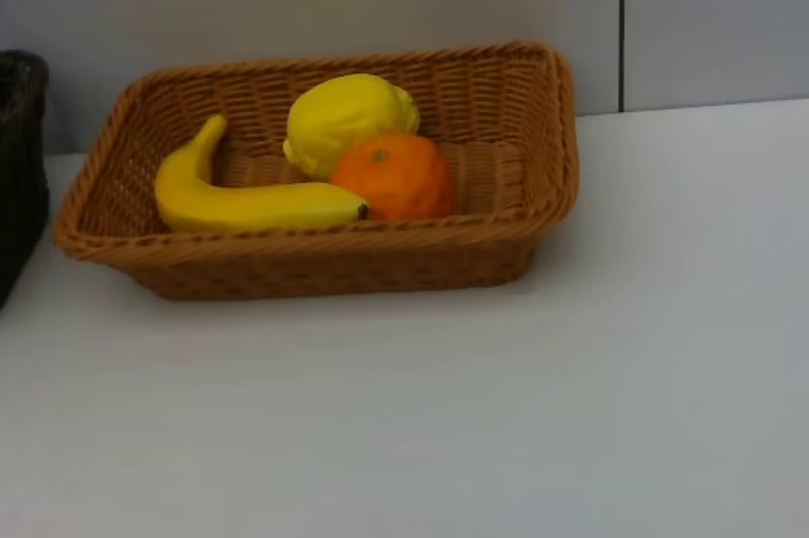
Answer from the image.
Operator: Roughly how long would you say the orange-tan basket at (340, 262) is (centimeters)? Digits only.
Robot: 29.9
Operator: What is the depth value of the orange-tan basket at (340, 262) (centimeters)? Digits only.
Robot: 52.9
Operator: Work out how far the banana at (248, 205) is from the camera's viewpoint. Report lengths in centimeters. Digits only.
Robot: 54.0
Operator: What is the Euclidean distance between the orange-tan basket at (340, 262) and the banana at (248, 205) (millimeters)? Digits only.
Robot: 66
